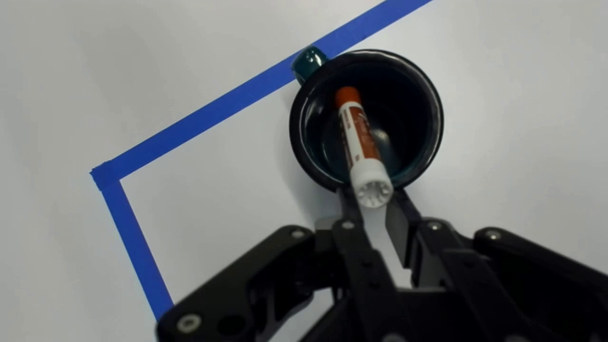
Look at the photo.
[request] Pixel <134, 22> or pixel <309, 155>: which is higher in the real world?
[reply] Pixel <309, 155>
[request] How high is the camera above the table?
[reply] 0.33 meters
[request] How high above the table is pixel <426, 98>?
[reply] 0.09 meters
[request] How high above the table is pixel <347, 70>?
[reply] 0.09 meters
